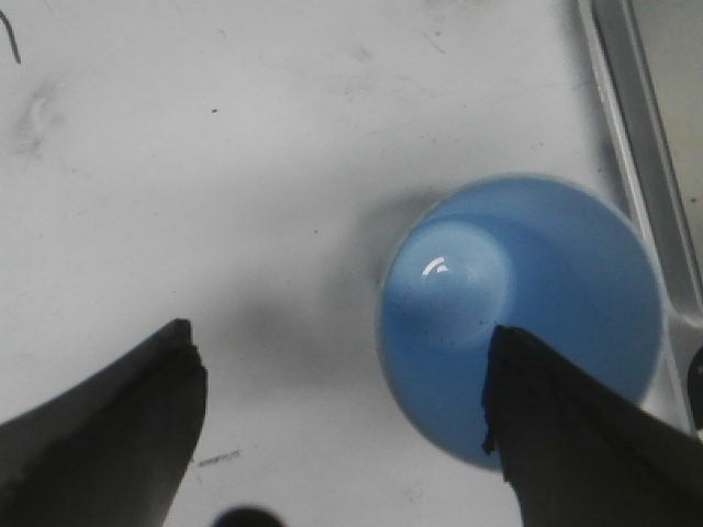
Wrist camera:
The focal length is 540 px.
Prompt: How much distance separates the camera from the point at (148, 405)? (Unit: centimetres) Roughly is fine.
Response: 9

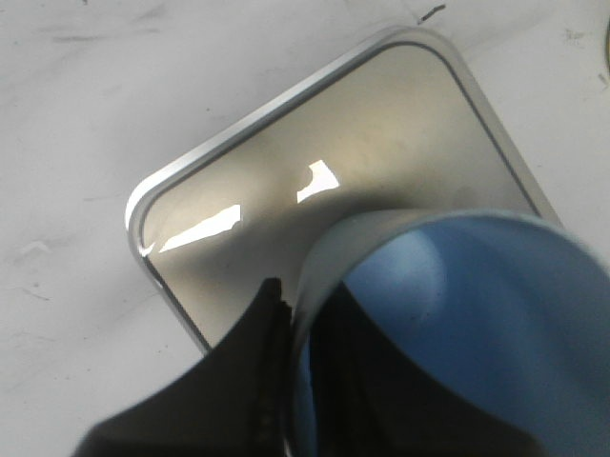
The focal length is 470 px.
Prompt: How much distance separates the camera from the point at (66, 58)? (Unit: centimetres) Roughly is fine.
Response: 20

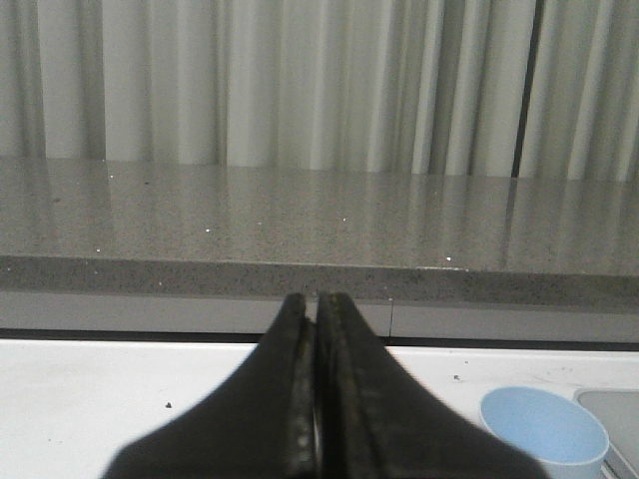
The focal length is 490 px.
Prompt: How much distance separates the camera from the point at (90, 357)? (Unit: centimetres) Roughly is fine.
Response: 51

